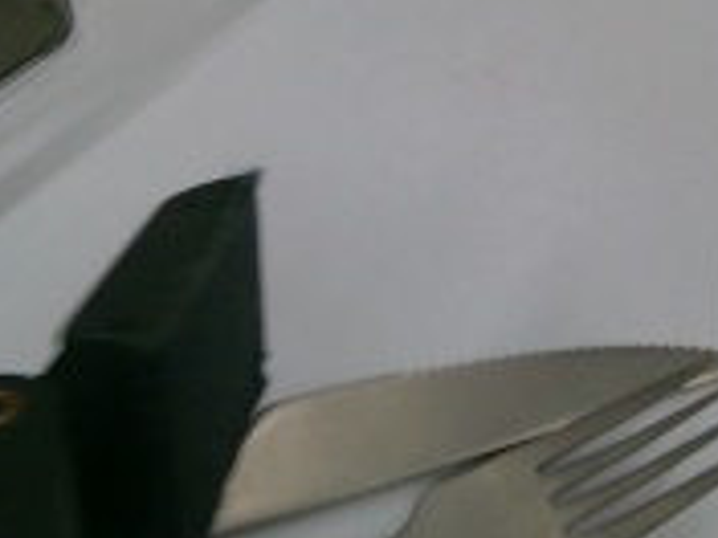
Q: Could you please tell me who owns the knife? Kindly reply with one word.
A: Unknown
Q: Are the camera and the metal fork located at 540,499 less than 7 cm apart? (Y/N)
A: N
Q: which is nearer, the metal knife located at 458,409 or the point at 104,87
Reply in plain English.
A: Looking at the metal knife located at 458,409 and the point at 104,87, what sits nearer the lens is the metal knife located at 458,409.
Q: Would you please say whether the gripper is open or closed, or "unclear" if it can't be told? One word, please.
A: Unclear
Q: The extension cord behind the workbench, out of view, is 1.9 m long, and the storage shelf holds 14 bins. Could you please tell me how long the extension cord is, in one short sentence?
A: The extension cord is 1.9 m long.
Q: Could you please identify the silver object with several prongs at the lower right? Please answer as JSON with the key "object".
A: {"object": "fork"}
